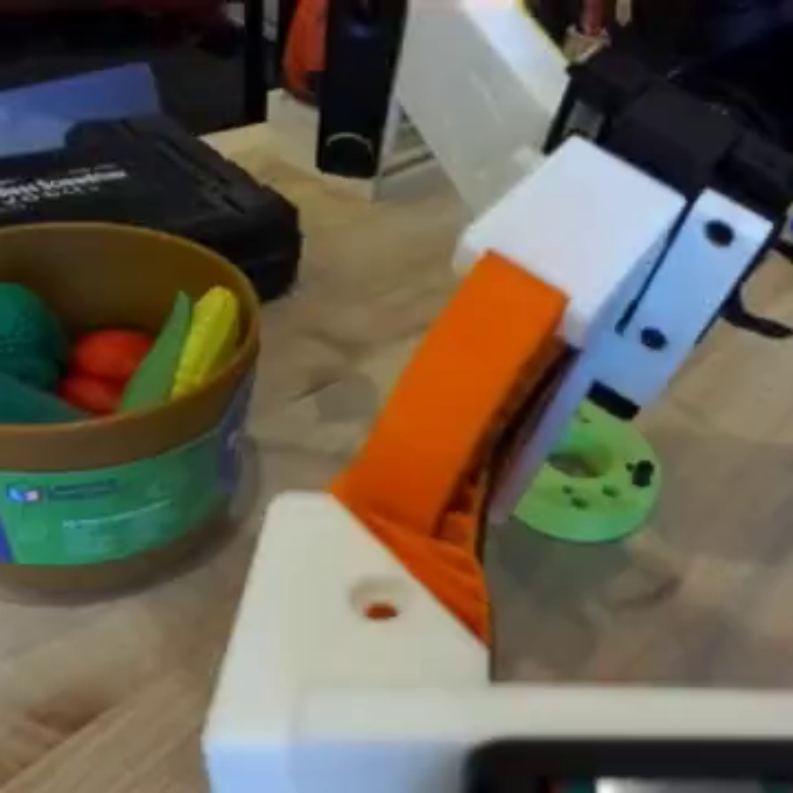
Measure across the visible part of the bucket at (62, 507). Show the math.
True size ≈ 15.2 cm
Opposite edges: (47, 225), (47, 591)
Apparent size = 591 − 225 = 366 px
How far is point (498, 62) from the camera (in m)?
0.237
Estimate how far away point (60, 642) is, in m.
0.300
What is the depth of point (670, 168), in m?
0.187
